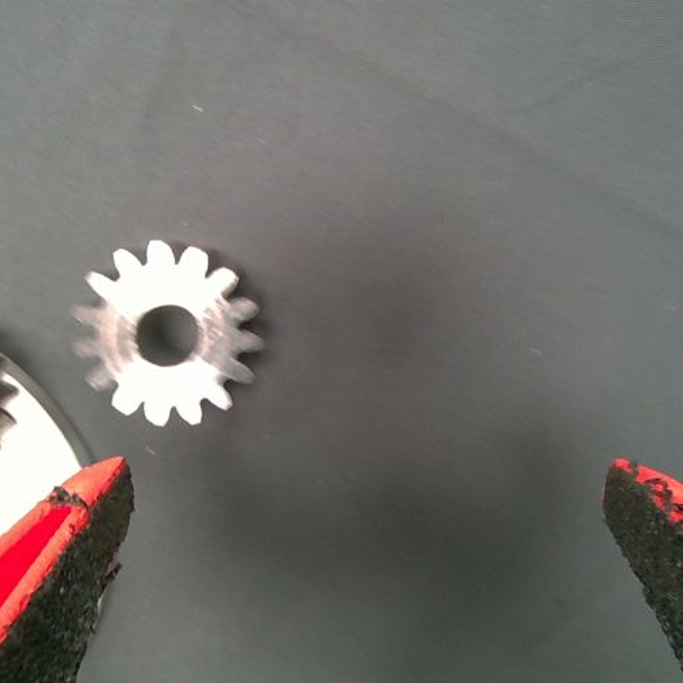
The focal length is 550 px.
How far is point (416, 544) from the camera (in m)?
0.171
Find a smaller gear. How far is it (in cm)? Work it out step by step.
Location: (154, 288)
Edge pixels: (142, 405), (196, 249)
Size in pixels = √((196 - 142)² + (405 - 249)²) = 165 px
Physical size ≈ 3.9 cm
Distance from the camera = focal length × physical size / size in pixels = 550 × 3.9 / 165 = 13.0 cm
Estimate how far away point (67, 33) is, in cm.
13.3
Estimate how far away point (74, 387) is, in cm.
15.2
